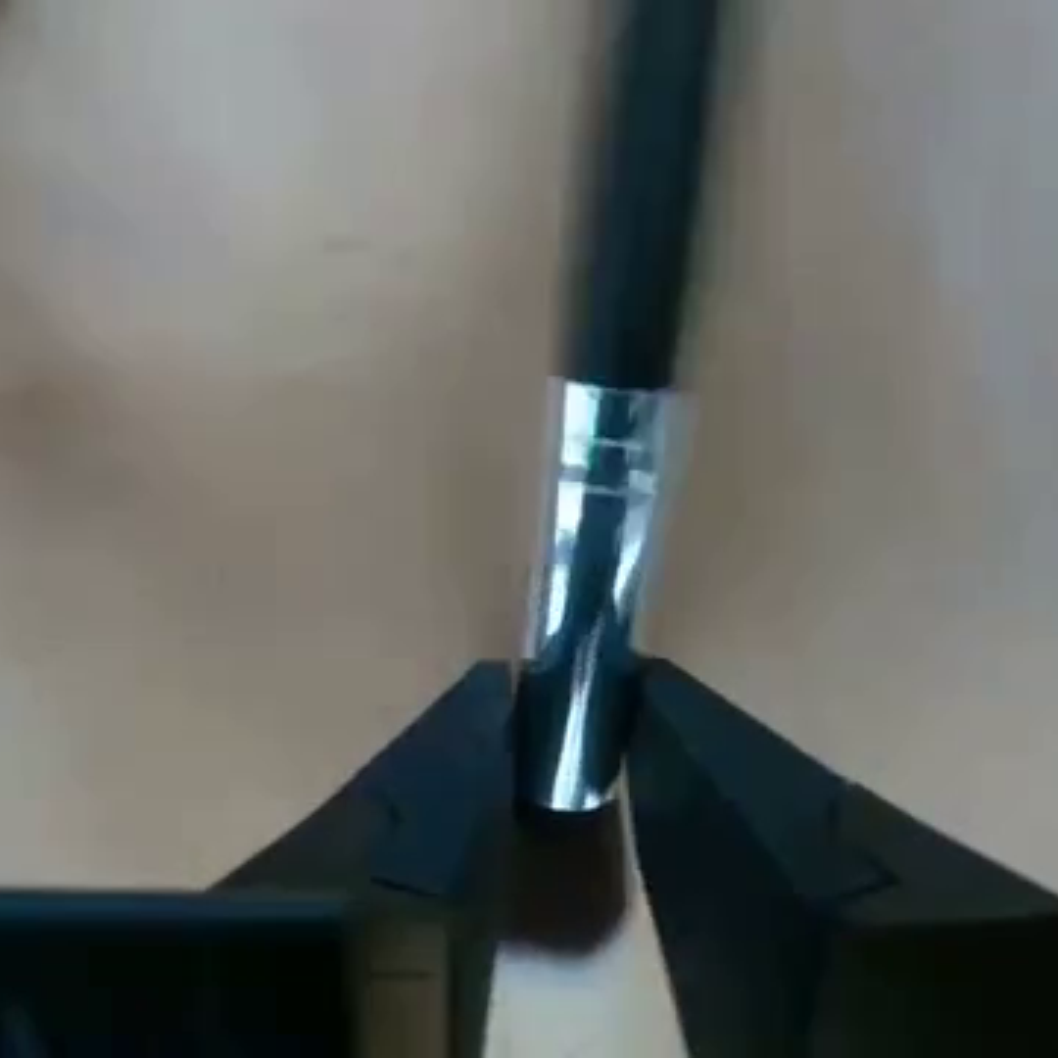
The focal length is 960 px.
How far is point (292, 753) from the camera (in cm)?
14.2
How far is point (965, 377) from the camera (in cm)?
10.9
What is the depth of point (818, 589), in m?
0.122
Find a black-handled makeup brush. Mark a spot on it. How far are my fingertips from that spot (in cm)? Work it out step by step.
Where the fingertips would meet: at (561, 704), depth: about 11.0 cm
Black-handled makeup brush: at (612, 395), depth: about 9.7 cm
Forward = object depth - fingertip depth = 9.7 - 11.0 = -1.3 cm
Right of the fingertips: about 0.4 cm
Down from the fingertips: about -3.4 cm
Straight-line distance = sqrt(forward^2 + right^2 + down^2) = sqrt((-1.3)^2 + 0.4^2 + (-3.4)^2) = 3.7 cm
